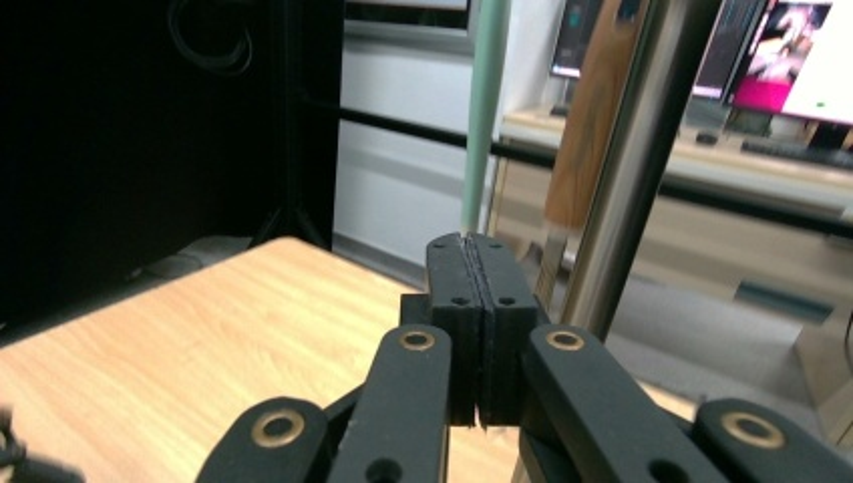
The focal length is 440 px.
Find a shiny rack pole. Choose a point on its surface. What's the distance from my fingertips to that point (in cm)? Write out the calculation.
Where the fingertips would meet: pixel (459, 275), depth ≈ 11.2 cm
Shiny rack pole: pixel (634, 151), depth ≈ 13.2 cm
Forward = object depth - fingertip depth = 13.2 - 11.2 = 2.0 cm
Right of the fingertips ≈ 5.5 cm
Down from the fingertips ≈ -3.6 cm
Straight-line distance = √(forward² + right² + down²) = √(2.0² + 5.5² + (-3.6)²) = 6.9 cm
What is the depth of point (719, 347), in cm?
160.6
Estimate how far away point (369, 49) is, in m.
1.617
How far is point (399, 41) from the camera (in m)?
1.544
